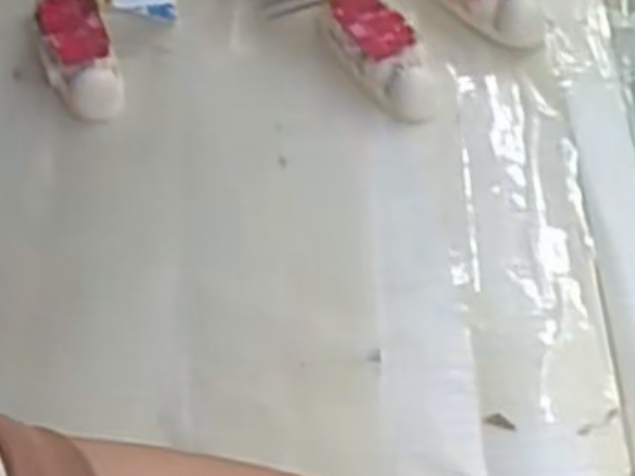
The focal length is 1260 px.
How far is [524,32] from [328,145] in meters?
0.09

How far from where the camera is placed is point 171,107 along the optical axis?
1.584 ft

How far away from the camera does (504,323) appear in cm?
40.9

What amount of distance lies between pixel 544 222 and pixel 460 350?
0.198ft

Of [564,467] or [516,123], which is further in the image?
[516,123]

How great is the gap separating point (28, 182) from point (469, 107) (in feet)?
0.55

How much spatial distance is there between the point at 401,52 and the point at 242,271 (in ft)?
0.35

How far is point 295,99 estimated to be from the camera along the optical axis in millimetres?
481

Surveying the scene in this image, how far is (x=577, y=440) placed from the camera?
38.0 centimetres

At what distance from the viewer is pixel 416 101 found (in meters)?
0.47

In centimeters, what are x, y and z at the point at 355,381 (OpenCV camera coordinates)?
(1.2, 4.6, 40.2)

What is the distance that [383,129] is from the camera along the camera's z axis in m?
0.47

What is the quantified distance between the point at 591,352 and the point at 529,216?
5.9 centimetres

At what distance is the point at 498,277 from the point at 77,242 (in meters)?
0.14

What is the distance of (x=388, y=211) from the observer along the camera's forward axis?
436 mm

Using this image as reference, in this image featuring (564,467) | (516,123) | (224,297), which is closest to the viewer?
(564,467)

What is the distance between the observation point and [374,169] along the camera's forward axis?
1.490ft

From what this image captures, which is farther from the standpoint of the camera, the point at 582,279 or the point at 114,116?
the point at 114,116

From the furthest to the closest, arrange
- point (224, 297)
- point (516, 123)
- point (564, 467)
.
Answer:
1. point (516, 123)
2. point (224, 297)
3. point (564, 467)

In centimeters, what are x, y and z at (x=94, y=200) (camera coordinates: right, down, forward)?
(-7.8, -1.3, 45.0)

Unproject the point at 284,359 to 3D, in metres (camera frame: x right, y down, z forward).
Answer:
(-0.011, 0.040, 0.409)

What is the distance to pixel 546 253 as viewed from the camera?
1.394 ft

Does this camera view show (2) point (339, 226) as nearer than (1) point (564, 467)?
No
